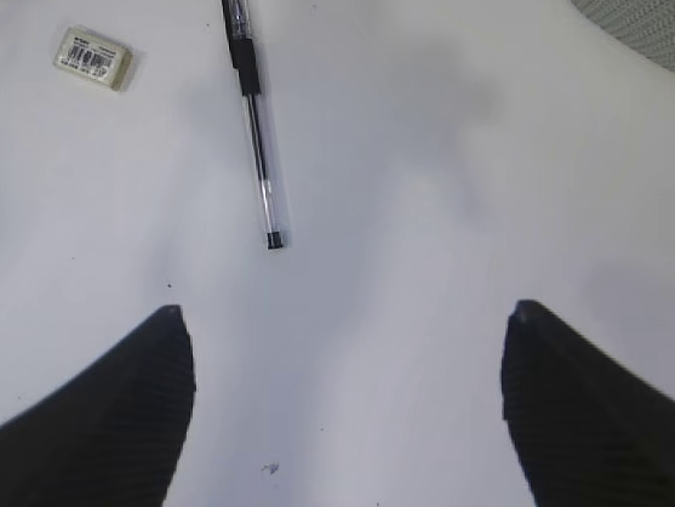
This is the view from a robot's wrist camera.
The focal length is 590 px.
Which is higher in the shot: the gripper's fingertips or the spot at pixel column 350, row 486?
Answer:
The gripper's fingertips
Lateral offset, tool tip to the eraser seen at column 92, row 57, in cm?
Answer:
Left by 12.8 cm
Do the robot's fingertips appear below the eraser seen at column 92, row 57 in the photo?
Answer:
Yes
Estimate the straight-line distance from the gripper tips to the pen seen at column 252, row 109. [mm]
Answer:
217 mm
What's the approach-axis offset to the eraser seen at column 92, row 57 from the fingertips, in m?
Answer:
0.219 m
